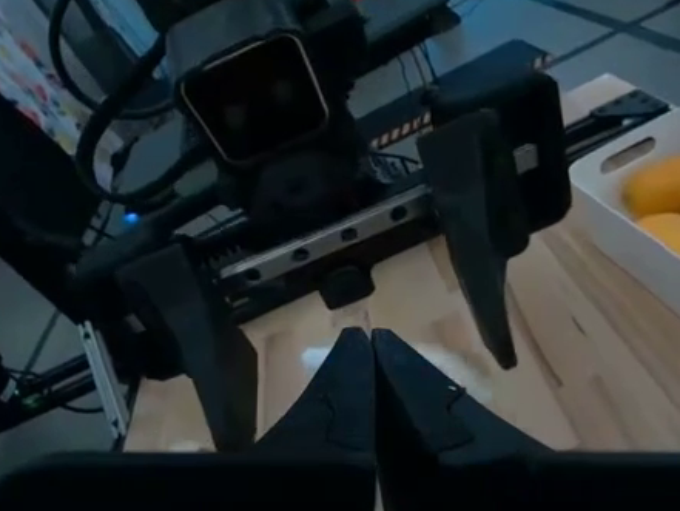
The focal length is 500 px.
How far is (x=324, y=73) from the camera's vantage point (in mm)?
172

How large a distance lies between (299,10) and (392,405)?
13.7cm

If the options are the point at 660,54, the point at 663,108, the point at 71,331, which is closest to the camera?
the point at 663,108

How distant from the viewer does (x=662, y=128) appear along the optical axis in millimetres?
477

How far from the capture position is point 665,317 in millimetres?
419

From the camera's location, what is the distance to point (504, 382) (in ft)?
1.436

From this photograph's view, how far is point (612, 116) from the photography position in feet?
2.013

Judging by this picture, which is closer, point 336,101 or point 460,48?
point 336,101

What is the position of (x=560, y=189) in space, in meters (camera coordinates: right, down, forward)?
(0.081, -0.024, 0.187)

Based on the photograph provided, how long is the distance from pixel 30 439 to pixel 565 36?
3.292 metres

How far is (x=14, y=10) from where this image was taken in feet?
12.237

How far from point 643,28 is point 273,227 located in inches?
118.04

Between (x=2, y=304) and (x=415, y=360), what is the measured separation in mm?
4201

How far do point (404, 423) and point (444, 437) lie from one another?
0.011 m

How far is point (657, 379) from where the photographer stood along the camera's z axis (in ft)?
1.262

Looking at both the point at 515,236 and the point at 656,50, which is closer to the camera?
the point at 515,236

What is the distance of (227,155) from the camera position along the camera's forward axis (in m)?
0.180

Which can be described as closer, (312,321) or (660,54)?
(312,321)

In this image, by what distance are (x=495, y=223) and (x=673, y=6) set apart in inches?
122.82

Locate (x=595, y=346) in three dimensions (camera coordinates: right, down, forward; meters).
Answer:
(0.215, 0.077, 0.426)

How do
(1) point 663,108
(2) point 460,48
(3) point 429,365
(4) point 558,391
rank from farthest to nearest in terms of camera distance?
(2) point 460,48, (1) point 663,108, (4) point 558,391, (3) point 429,365

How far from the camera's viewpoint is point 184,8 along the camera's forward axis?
0.620ft

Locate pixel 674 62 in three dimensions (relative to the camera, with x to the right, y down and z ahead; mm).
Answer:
(1437, -828, 2199)
